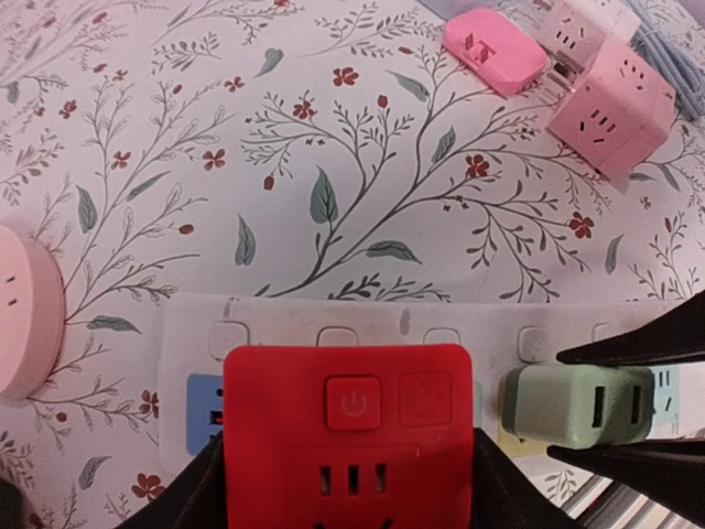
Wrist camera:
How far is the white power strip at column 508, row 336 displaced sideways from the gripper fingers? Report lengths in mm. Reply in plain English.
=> To line the gripper up with the white power strip at column 508, row 336, it needs to move 66 millimetres to the right.
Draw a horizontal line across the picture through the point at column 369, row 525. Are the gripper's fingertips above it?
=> Yes.
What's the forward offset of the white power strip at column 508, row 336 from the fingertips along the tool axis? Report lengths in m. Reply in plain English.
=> Along the tool axis, the white power strip at column 508, row 336 sits beyond the tool tip by 0.058 metres.
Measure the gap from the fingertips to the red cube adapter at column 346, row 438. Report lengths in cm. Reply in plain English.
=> The gap from the gripper tips to the red cube adapter at column 346, row 438 is around 1.9 centimetres.
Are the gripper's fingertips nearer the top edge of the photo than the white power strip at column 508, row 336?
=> No.
